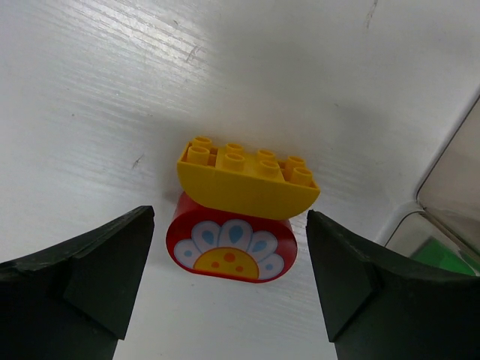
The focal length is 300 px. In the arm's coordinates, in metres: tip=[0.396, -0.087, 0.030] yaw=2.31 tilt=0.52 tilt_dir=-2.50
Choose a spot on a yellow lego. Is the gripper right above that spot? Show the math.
Yellow lego: pixel (227, 179)
Going straight down, the gripper lands at: (228, 215)
Error right in the picture ~ 0.000 m
Error up in the picture ~ 0.025 m
Picture right, in the arm's axes = (cos(yaw), sin(yaw)) = (cos(2.31), sin(2.31)) = (-0.674, 0.739)
Picture up, in the arm's axes = (-sin(yaw), cos(yaw)) = (-0.739, -0.674)
Move = error right * picture right + error up * picture up = 0.000 * (-0.674, 0.739) + 0.025 * (-0.739, -0.674) = (-0.018, -0.017) m
Goal = tip + move = (0.396, -0.087) + (-0.018, -0.017) = (0.378, -0.104) m
Distance to move = sqrt((-0.018)**2 + (-0.017)**2) = 0.025 m
Lined up (within 0.02 m)? 0.025 >= 0.02, so no
